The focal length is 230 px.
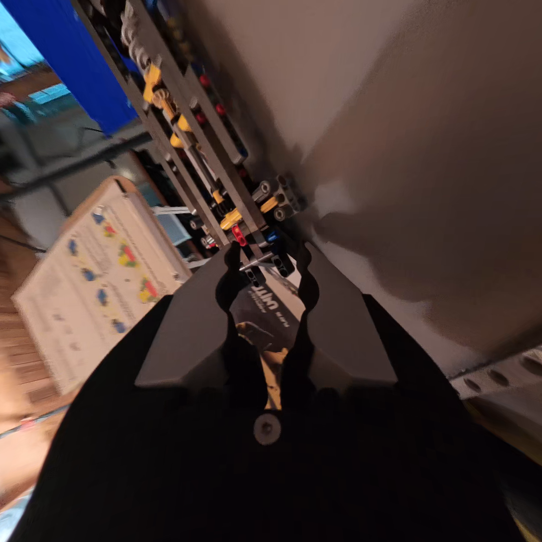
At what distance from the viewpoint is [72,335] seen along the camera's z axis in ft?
1.687

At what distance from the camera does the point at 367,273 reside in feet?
0.402

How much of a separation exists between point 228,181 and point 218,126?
28mm

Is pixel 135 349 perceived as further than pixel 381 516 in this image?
Yes

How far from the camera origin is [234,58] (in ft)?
0.388

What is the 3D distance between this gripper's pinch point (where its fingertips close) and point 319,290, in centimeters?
6.4

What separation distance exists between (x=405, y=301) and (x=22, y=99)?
5.107 m

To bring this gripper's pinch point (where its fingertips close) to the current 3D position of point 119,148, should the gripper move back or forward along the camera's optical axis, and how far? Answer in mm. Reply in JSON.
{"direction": "forward", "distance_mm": 535}

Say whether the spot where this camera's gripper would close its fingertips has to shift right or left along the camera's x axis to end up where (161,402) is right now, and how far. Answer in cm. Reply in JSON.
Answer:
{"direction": "left", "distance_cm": 2.8}

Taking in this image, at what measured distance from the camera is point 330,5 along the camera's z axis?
64mm

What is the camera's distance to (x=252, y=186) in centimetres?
14.1

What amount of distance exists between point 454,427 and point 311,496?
1.51 inches

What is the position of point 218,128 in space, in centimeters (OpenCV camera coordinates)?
(-2.8, -7.7, 12.3)

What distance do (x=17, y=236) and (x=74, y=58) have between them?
16.915ft

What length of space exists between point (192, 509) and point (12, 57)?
26.372 feet

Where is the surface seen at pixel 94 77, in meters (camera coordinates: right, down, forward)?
(-0.253, -0.277, 0.326)

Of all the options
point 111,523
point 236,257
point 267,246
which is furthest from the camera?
point 267,246

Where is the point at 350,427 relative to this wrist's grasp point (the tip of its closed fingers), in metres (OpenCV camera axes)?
(0.017, 0.049, -0.103)

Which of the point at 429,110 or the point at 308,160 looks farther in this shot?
the point at 308,160

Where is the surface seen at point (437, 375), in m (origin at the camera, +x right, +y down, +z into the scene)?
(0.047, 0.030, 0.065)

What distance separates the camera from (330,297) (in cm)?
9.4

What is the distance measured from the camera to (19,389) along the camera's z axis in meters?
2.545

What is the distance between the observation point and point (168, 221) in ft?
4.759

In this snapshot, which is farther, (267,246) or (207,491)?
(267,246)

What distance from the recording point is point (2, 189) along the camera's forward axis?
3753mm

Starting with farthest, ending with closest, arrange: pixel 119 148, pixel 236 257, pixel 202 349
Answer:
1. pixel 119 148
2. pixel 236 257
3. pixel 202 349

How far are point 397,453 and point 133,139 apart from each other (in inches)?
35.42
